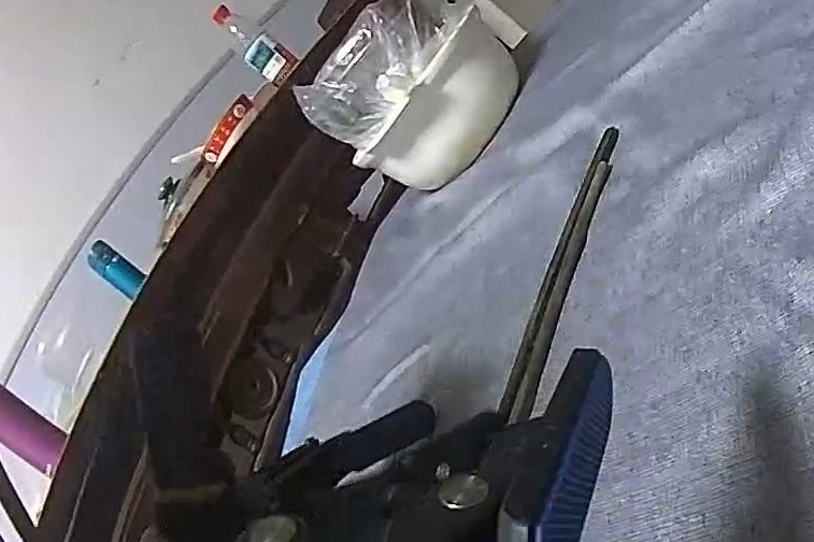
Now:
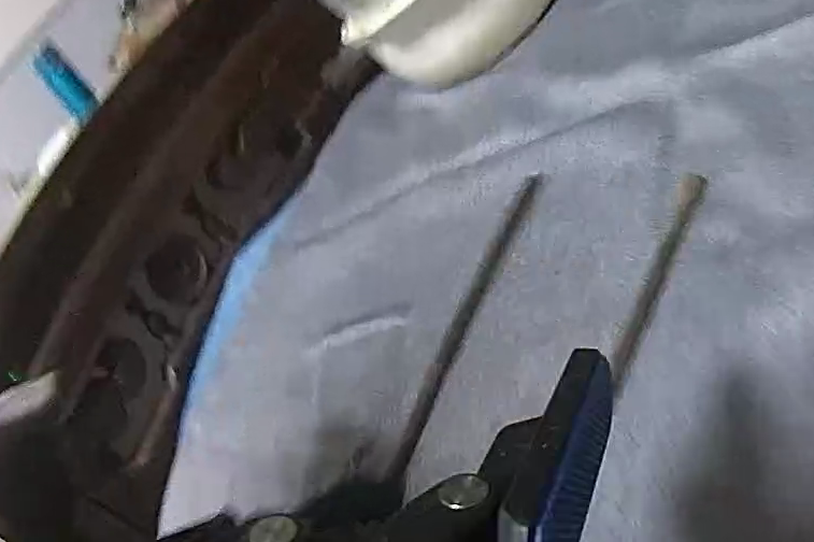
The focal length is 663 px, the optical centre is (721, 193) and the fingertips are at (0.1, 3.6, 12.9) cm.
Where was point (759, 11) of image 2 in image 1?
[649, 42]
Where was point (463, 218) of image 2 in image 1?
[467, 265]
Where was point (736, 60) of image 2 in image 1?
[630, 80]
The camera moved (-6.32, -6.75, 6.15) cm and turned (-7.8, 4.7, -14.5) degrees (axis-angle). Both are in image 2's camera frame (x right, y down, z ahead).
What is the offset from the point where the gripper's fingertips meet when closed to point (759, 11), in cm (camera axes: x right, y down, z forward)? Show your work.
In image 1: (649, 42)
Lens distortion: small
With the camera's turn undone = (649, 42) rotated by (7.8, -4.7, 14.5) degrees = (644, -79)
Shift in x = 644 − 759 = -115 px
Pixels from centre = 644 − 721 = -77 px
Depth = (focal length × move right − pixels from centre × move ahead) / shift = (663 × (-6.32) − (-77) × 6.15) / (-115) = (-4190.16 − (-473.55)) / (-115) = -3716.61 / (-115) = 32.3 cm
Right of the camera ≈ 1.9 cm
Down from the camera ≈ -9.2 cm
From the fingertips = (right, down, depth) − fingertips = (1.9, -9.2, 32.3) − (0.1, 3.6, 12.9) = (1.8, -12.8, 19.4) cm
Between the fingers? no
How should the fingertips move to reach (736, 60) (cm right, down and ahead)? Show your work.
In image 1: (630, 80)
Lens distortion: small
With the camera's turn undone = (630, 80) rotated by (7.8, -4.7, 14.5) degrees = (615, -44)
Shift in x = 615 − 736 = -121 px
Pixels from centre = 615 − 721 = -106 px
Depth = (focal length × move right − pixels from centre × move ahead) / shift = (663 × (-6.32) − (-106) × 6.15) / (-121) = (-4190.16 − (-651.9)) / (-121) = -3538.26 / (-121) = 29.2 cm
Right of the camera = (x − centre x) × depth / focal length = (736 − 721) × 29.2 / 663 = 0.7 cm
Down from the camera = (y − centre y) × depth / focal length = (60 − 193) × 29.2 / 663 = -5.9 cm
From the fingertips = (right, down, depth) − fingertips = (0.7, -5.9, 29.2) − (0.1, 3.6, 12.9) = (0.6, -9.5, 16.3) cm
Between the fingers? no
